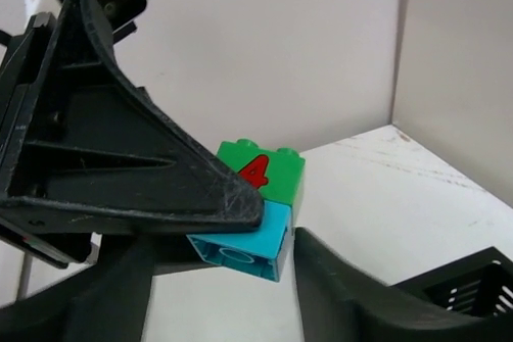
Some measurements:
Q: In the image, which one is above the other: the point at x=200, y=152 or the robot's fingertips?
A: the point at x=200, y=152
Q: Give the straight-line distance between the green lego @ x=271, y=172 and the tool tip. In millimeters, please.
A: 30 millimeters
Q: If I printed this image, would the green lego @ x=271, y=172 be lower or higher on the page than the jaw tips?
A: higher
